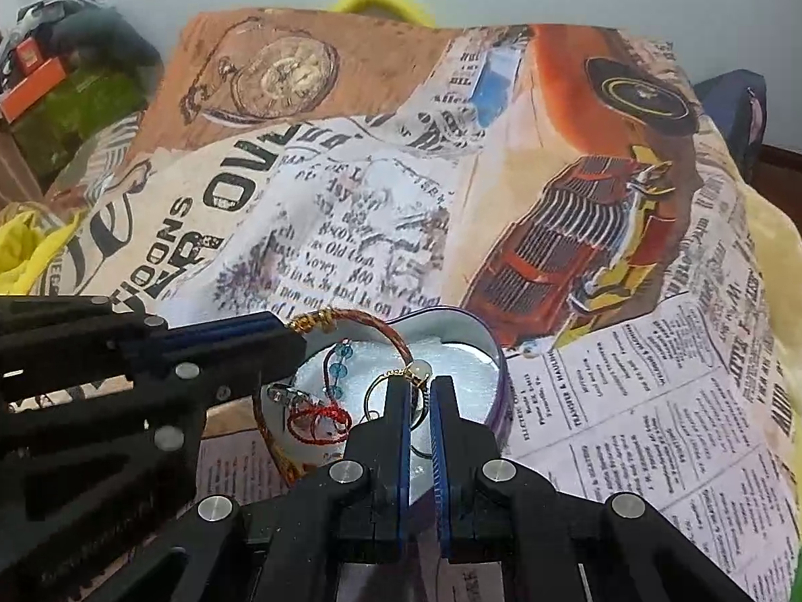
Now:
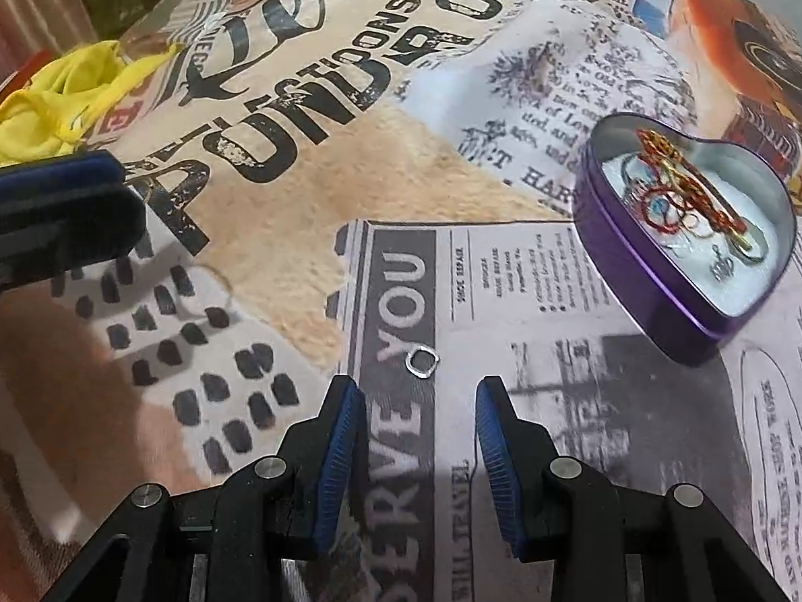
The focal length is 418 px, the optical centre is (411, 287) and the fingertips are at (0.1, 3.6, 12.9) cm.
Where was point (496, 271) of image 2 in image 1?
[217, 479]
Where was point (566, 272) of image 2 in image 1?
[269, 476]
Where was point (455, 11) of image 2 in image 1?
[215, 207]
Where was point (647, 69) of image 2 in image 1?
[391, 215]
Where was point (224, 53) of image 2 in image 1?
[70, 274]
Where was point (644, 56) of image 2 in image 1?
[394, 196]
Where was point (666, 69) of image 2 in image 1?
[418, 204]
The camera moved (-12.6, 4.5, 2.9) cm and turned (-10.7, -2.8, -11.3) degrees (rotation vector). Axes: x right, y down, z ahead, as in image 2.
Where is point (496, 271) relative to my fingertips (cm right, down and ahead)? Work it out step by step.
In image 1: (217, 479)
Lens distortion: too large to triangulate
Estimated depth ~ 15.2 cm
Right of the camera = (x - centre x) * depth / focal length = (496 - 411) * 15.2 / 418 = 3.1 cm
Down from the camera = (y - centre y) * depth / focal length = (271 - 287) * 15.2 / 418 = -0.6 cm
Offset = (right, down, depth) - fingertips = (3.1, -0.6, 15.2) - (0.1, 3.6, 12.9) = (3.0, -4.2, 2.3) cm
Between the fingers? no
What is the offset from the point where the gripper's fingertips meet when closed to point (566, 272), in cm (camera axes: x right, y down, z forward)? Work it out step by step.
In image 1: (269, 476)
Lens distortion: too large to triangulate
Estimated depth ~ 15.1 cm
Right of the camera ~ 5.9 cm
Down from the camera ~ -0.6 cm
Offset = (right, down, depth) - fingertips = (5.9, -0.6, 15.1) - (0.1, 3.6, 12.9) = (5.8, -4.2, 2.2) cm
Between the fingers? no
